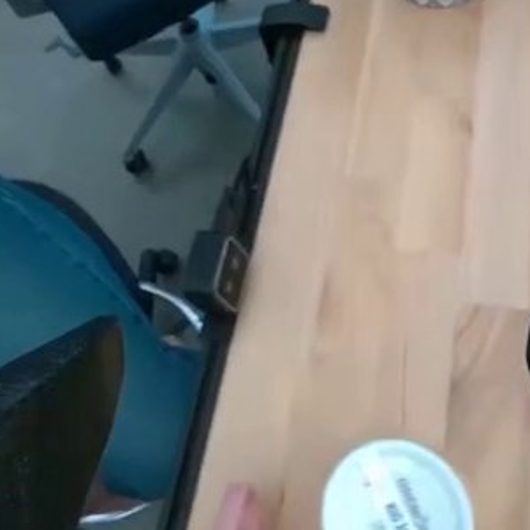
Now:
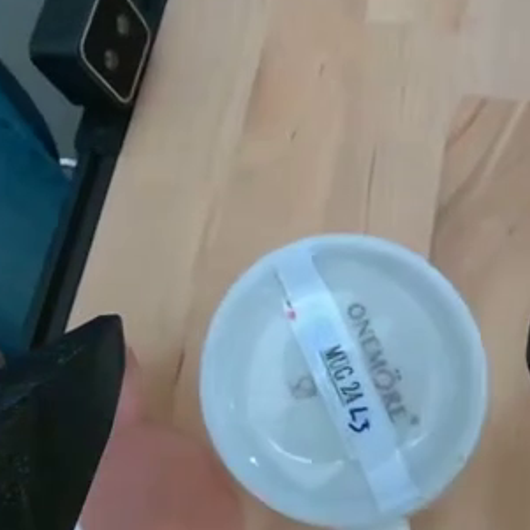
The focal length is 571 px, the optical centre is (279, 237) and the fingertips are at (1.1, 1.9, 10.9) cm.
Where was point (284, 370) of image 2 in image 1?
[366, 516]
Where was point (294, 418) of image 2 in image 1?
out of view
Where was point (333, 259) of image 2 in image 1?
[390, 454]
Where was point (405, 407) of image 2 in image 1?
out of view
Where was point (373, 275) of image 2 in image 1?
[414, 465]
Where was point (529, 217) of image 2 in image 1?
[513, 389]
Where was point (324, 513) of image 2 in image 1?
out of view
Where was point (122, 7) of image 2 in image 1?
[235, 252]
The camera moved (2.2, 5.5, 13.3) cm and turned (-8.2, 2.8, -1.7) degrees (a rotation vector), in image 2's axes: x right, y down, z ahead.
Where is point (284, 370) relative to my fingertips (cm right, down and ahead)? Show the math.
Match in image 1: (366, 516)
Lens distortion: small
Without the rotation = (366, 516) rotated by (8.2, -2.8, 1.7) degrees = (327, 421)
Shift in y = 421 − 370 = 51 px
Pixels from centre = 421 − 237 = 184 px
Depth = (focal length × move down − pixels from centre × move ahead) ÷ shift = (571 × 5.5 − 184 × 13.3) ÷ 51 = (3140.5 − 2447.2) ÷ 51 = 693.3 ÷ 51 = 13.6 cm
Right of the camera = (x − centre x) × depth ÷ focal length = (284 − 279) × 13.6 ÷ 571 = 0.1 cm
Down from the camera = (y − centre y) × depth ÷ focal length = (370 − 237) × 13.6 ÷ 571 = 3.2 cm
Offset = (right, down, depth) − fingertips = (0.1, 3.2, 13.6) − (1.1, 1.9, 10.9) = (-1.0, 1.3, 2.7) cm
Between the fingers? no
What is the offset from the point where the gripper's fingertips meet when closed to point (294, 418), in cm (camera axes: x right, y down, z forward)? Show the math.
Match in image 1: out of view, so can't triangulate
Depth by eye ≈ 12.5 cm
Right of the camera = (x − centre x) × depth ÷ focal length = (294 − 279) × 12.5 ÷ 571 = 0.3 cm
Down from the camera = (y − centre y) × depth ÷ focal length = (418 − 237) × 12.5 ÷ 571 = 4.0 cm
Offset = (right, down, depth) − fingertips = (0.3, 4.0, 12.5) − (1.1, 1.9, 10.9) = (-0.8, 2.1, 1.6) cm
Between the fingers? no
